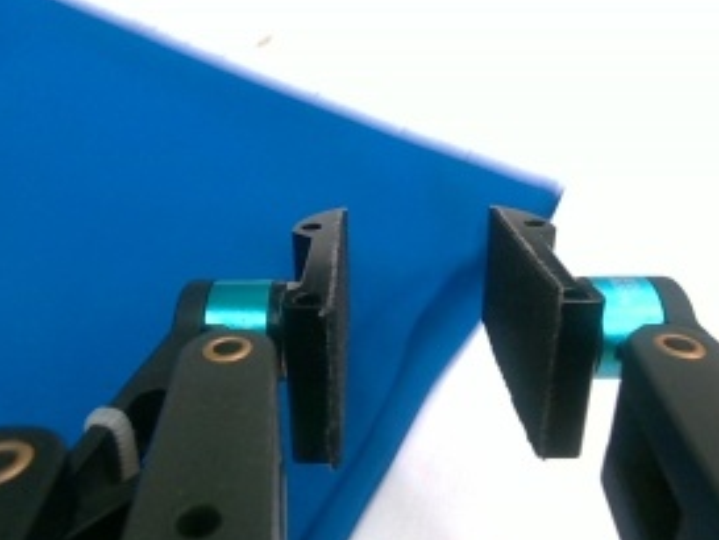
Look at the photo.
The depth of pixel (90, 162) is 0.220 m.
Relative to the camera, pixel (356, 225) sits at a depth of 0.199 m.
The camera sees pixel (169, 206) at a depth of 0.205 m.
Between pixel (32, 190) and pixel (383, 406), the object deeper in the scene is pixel (32, 190).
The distance from pixel (383, 406) to pixel (425, 125) is 0.126 m.
From the lens, pixel (535, 172) is about 0.220 m away.
Pixel (425, 125) is at a depth of 0.236 m.
